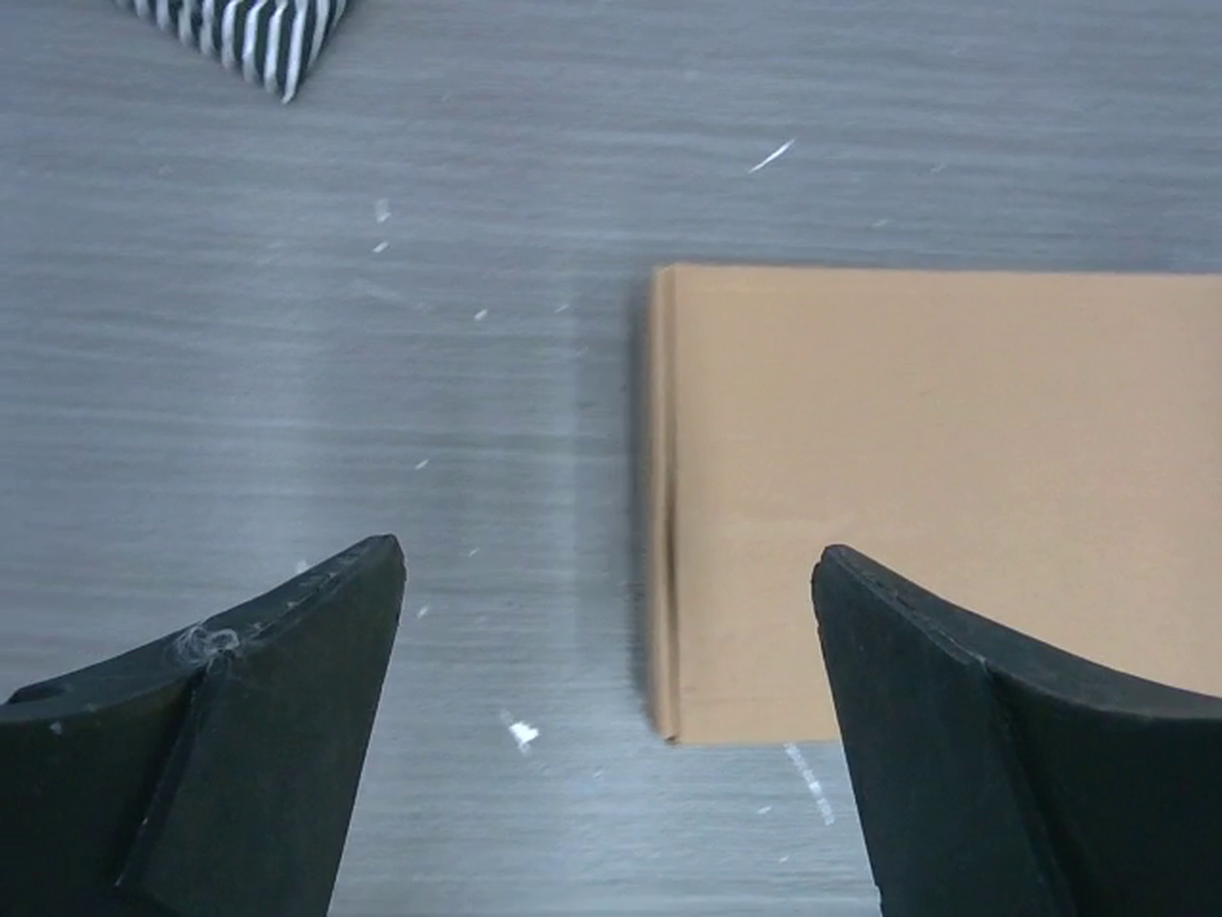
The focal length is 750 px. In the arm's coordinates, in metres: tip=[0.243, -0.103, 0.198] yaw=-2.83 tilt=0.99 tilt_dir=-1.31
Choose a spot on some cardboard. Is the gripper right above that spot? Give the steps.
Cardboard: at (1003, 434)
Spot straight below the gripper: (573, 544)
Gap right in the image ≈ 0.163 m
Gap up in the image ≈ 0.043 m
Image right, in the arm's axes = (cos(yaw), sin(yaw)) = (cos(-2.83), sin(-2.83)) = (-0.952, -0.307)
Image up, in the arm's axes = (-sin(yaw), cos(yaw)) = (0.307, -0.952)
Move = gap right × image right + gap up × image up = 0.163 × (-0.952, -0.307) + 0.043 × (0.307, -0.952) = (-0.142, -0.091) m
New position = tip + move = (0.243, -0.103) + (-0.142, -0.091) = (0.101, -0.194) m
Length of the move = √((-0.142)² + (-0.091)²) = 0.169 m
Lined up (within 0.02 m)? 0.169 ≥ 0.02, so no
